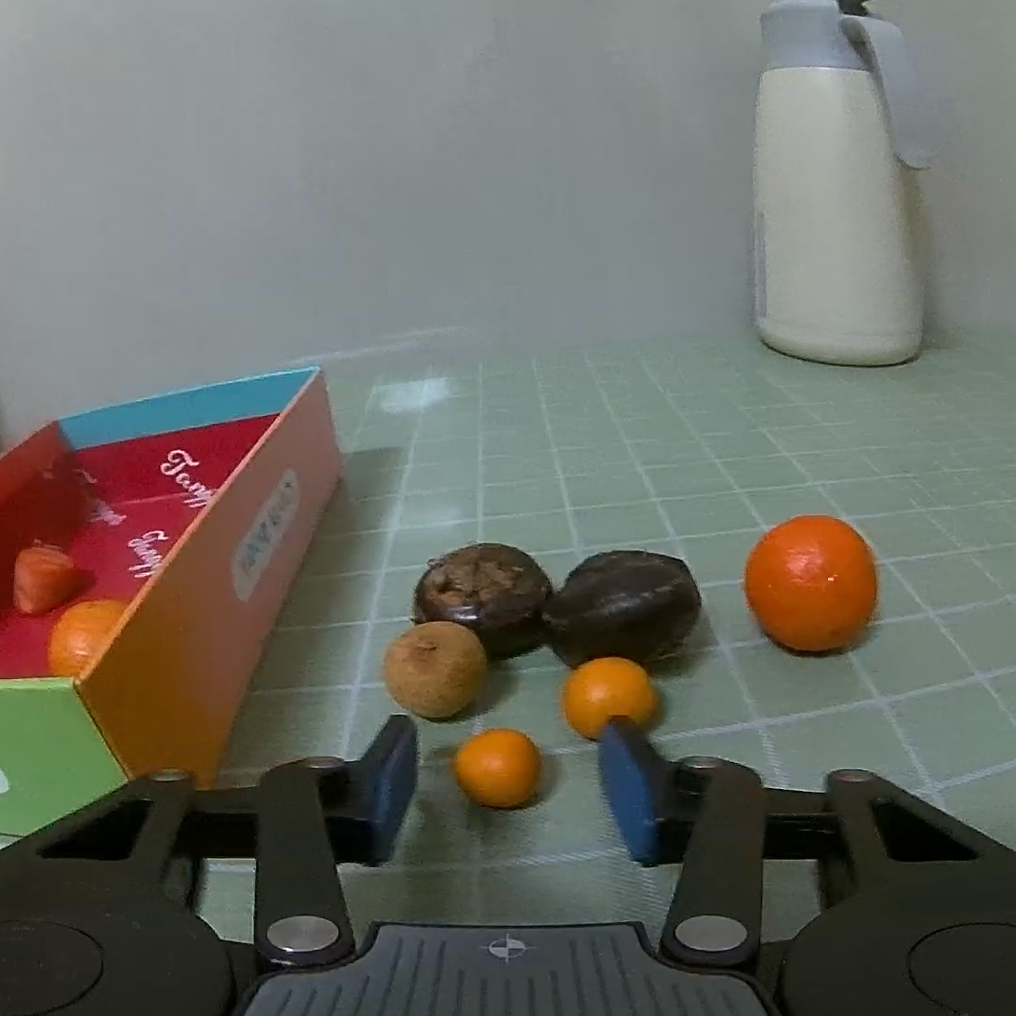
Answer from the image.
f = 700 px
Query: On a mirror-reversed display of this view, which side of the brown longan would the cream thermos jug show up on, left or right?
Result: left
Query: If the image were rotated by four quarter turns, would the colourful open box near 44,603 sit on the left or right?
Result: left
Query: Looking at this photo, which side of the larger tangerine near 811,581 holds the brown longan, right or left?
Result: left
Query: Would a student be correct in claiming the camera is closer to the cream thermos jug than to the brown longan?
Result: no
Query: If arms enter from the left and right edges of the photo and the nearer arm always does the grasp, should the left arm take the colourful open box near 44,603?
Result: yes
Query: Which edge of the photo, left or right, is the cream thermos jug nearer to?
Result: right
